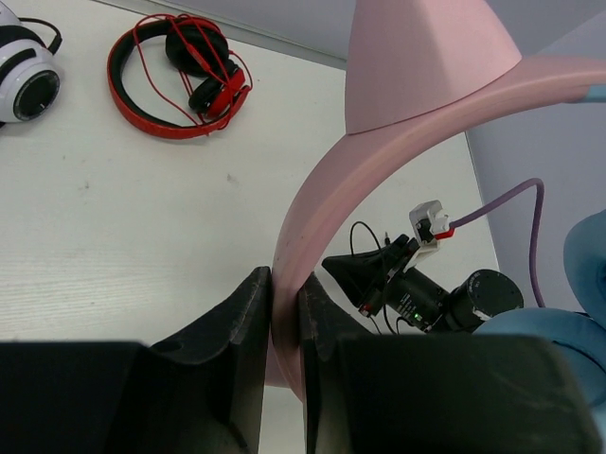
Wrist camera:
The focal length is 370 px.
> Which is it for the pink cat ear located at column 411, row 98 to reach the headphones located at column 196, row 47: farther from the camera, or closer to it?
farther
> Is the headphones over 10 cm wide? Yes or no?
yes
> To end up at the pink cat ear, should the headphones be nudged left or right?
right
